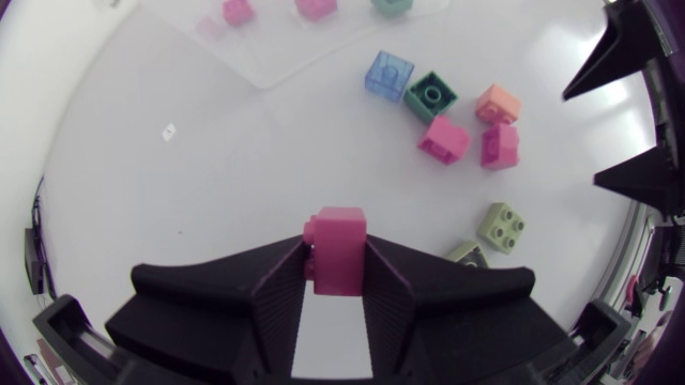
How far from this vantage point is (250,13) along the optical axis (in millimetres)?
226

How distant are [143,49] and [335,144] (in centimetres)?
34.0

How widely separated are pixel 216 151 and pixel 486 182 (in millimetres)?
242

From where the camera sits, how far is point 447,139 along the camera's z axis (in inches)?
6.12

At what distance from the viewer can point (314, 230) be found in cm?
8.9

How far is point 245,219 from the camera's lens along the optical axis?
0.20 meters

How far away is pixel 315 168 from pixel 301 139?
2.7cm

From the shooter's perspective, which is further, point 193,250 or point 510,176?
point 193,250

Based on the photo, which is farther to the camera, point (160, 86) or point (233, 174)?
point (160, 86)

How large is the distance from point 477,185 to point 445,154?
44 mm

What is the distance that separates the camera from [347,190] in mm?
189

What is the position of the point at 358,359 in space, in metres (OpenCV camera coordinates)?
(0.023, 0.164, 0.168)

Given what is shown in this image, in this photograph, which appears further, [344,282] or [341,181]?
[341,181]

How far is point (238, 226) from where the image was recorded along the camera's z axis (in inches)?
7.69

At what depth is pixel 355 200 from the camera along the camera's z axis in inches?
7.38

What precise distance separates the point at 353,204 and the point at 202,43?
25.4 cm

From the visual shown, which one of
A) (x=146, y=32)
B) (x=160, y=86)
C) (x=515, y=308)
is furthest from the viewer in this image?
(x=146, y=32)

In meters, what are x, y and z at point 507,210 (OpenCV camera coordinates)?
(0.136, 0.028, 0.151)

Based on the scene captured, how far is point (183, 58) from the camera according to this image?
9.12 inches

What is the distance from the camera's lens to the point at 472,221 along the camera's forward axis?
0.573 feet

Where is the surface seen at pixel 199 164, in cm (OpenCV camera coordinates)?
(-12.7, -1.0, 20.8)

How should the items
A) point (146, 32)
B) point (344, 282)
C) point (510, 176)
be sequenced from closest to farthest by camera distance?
point (344, 282), point (510, 176), point (146, 32)

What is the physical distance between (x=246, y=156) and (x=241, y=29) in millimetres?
152
